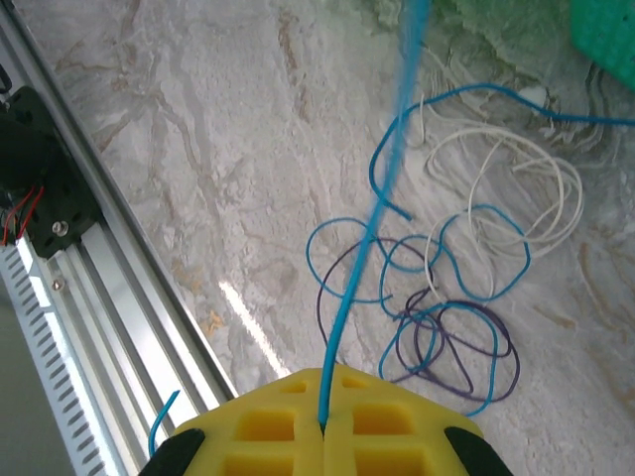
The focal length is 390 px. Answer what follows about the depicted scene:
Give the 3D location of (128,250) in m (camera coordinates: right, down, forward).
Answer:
(-0.163, 0.010, 0.330)

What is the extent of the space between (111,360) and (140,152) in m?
0.183

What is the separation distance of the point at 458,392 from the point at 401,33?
268 mm

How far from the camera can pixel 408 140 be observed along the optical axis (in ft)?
0.927

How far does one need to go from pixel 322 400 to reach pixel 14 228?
1.341 feet

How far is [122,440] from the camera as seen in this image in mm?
288

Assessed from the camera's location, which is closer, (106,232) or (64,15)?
(106,232)

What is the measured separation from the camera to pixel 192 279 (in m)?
0.306

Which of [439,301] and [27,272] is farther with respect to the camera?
[27,272]

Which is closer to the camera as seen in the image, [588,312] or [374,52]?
[588,312]

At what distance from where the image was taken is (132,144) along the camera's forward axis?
35.9 centimetres

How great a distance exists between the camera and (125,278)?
32.4 cm

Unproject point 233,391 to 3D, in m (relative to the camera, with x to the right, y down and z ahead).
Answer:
(-0.061, 0.109, 0.276)

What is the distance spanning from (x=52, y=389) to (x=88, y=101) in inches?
10.82

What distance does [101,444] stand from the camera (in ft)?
0.961

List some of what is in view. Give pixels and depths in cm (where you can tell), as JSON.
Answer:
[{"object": "thin blue cable", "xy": [359, 258]}, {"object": "ribbed aluminium rail", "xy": [119, 268], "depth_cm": 32.8}]

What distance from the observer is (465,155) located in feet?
0.879

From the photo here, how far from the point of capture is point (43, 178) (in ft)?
1.192
